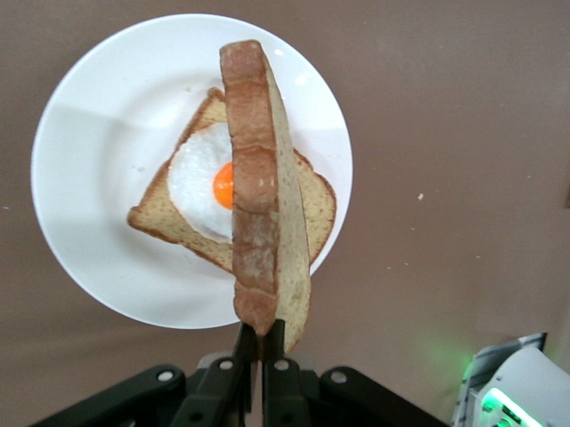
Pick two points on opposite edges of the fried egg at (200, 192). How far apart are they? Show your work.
Actual size ≈ 7.4 cm
Opposite edges: (200, 130), (200, 233)
Size in the image = 233 − 130 = 103 px
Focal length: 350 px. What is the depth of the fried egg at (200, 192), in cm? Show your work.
Distance = focal length × actual size ÷ size in the image = 350 × 7.4 ÷ 103 = 25.1 cm
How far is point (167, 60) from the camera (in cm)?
22.2
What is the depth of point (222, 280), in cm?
28.4
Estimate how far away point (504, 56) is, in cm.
37.7
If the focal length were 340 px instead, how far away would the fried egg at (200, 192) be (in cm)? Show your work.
Distance = focal length × actual size ÷ size in the image = 340 × 7.4 ÷ 103 = 24.4 cm
